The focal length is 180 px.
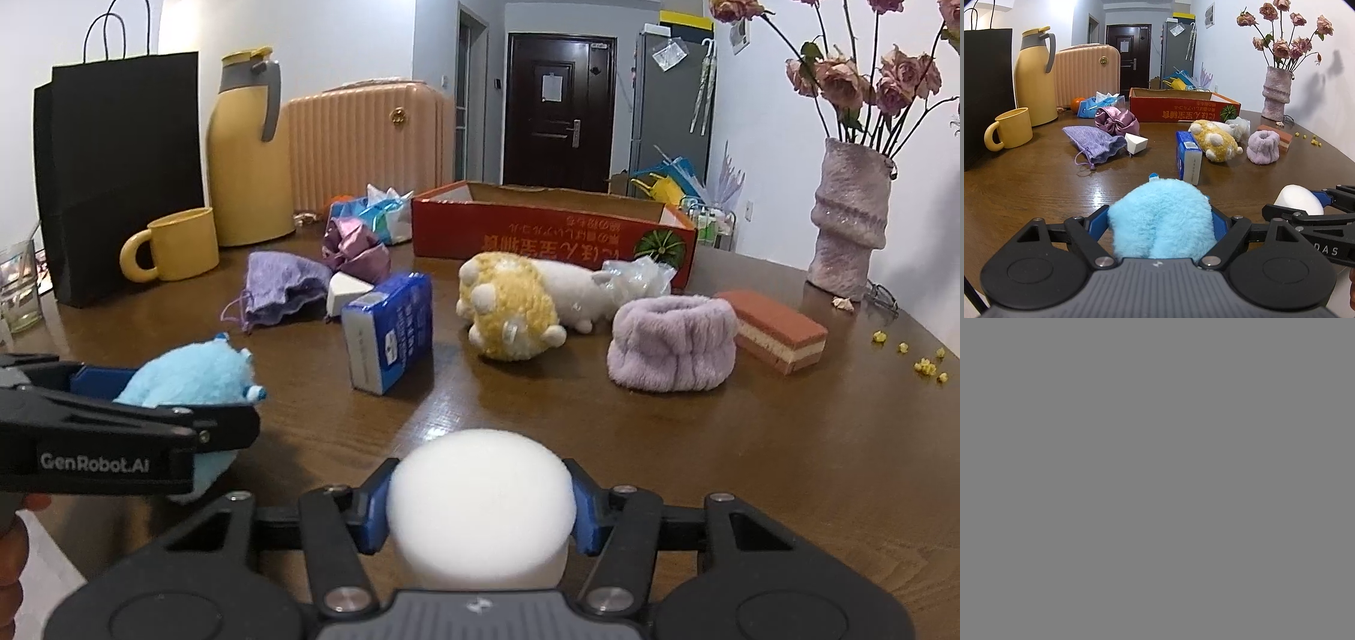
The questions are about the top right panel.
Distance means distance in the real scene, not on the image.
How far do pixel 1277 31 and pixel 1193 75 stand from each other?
2239 mm

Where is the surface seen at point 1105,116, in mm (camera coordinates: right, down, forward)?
(-123, -109, 403)

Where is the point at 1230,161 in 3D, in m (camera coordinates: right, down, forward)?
(0.133, -0.004, 0.321)

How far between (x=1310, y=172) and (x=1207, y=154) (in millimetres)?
259

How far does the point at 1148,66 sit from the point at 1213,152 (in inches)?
189.46

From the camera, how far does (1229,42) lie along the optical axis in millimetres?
1445

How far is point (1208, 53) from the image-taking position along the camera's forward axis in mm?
2063

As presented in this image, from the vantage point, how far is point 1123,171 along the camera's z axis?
0.276m

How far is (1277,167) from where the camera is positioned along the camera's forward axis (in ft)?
1.028

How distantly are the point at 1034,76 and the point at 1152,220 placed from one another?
0.531m

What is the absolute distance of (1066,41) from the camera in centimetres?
207.8

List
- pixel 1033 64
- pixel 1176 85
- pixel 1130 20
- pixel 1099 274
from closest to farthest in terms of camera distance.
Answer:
pixel 1099 274 → pixel 1033 64 → pixel 1176 85 → pixel 1130 20

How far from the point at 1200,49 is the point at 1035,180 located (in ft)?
9.751

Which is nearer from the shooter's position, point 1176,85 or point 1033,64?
point 1033,64

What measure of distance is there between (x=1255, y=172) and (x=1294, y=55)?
0.602 meters

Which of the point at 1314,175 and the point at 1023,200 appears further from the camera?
the point at 1314,175

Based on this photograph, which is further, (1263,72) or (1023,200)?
(1263,72)

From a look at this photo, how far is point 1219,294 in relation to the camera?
42 mm

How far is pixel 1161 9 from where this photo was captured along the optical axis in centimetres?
343.6

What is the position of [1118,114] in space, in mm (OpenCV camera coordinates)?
(-91, -110, 393)

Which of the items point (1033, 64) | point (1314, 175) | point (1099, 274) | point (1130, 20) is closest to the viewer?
point (1099, 274)

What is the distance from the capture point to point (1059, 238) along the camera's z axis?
3.46 inches

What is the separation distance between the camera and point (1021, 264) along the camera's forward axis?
0.045 m
